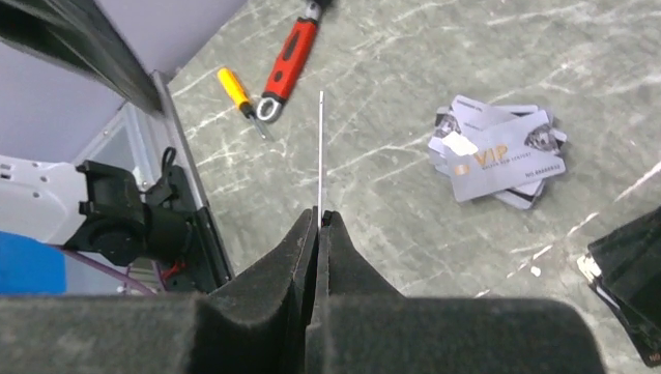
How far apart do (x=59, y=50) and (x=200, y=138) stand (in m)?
0.443

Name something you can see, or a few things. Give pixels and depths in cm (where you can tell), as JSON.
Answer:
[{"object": "red-handled wrench", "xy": [290, 61], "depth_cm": 52.4}, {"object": "small orange screwdriver", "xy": [236, 92], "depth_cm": 56.1}, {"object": "silver-grey credit card", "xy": [321, 149]}]

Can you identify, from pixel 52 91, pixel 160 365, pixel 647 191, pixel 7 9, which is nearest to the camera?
pixel 160 365

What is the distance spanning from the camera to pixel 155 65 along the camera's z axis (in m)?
0.695

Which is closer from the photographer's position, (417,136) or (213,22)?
(417,136)

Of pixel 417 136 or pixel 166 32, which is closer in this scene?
pixel 417 136

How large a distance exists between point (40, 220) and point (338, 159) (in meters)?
0.278

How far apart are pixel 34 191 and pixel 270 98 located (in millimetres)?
256

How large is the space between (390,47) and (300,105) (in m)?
0.121

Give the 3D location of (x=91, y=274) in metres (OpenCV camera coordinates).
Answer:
(-0.336, 0.122, 0.643)

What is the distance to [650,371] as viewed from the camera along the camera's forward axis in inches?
11.30

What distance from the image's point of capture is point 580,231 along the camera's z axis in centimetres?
32.8

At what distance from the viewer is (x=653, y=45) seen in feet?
1.089

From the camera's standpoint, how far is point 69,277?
0.671 m

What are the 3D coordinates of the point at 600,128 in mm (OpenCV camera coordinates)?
(208, -45, 338)

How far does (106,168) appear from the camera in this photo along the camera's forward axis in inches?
17.94

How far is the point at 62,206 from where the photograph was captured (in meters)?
0.402

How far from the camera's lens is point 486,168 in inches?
14.23
